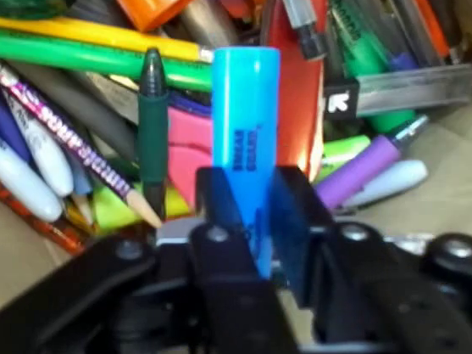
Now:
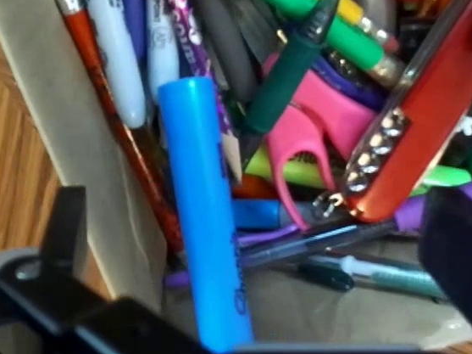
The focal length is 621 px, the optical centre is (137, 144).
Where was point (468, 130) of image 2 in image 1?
[341, 105]
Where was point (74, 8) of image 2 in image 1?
out of view
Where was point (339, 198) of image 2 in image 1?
hidden
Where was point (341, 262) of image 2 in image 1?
hidden
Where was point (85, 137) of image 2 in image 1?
out of view
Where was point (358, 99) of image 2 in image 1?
hidden
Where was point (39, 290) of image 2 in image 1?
on the gripper
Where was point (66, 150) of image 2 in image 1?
out of view
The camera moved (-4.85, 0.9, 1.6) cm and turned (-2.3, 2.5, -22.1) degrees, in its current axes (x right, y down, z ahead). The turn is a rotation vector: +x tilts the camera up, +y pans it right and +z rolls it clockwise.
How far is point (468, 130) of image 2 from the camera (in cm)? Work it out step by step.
Same point in image 1: (341, 105)
Lens distortion: small
Corrected for the turn = (341, 105) rotated by (2.3, -2.5, 22.1) degrees = (317, 155)
Disparity in x = 317 - 468 = -151 px
Pixels from centre = 317 - 137 = 180 px
Depth = (focal length · move right - pixels from centre · move ahead) / disparity = (621 · (-4.85) - 180 · 1.6) / (-151) = (-3011.85 - 288) / (-151) = -3299.85 / (-151) = 21.9 cm
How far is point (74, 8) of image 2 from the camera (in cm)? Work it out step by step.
Same point in image 1: out of view, so can't triangulate
Depth ≈ 19.6 cm
